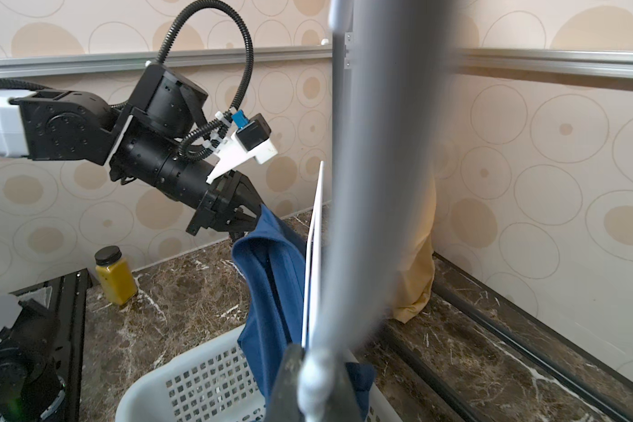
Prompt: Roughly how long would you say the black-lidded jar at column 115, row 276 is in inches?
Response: 4.5 inches.

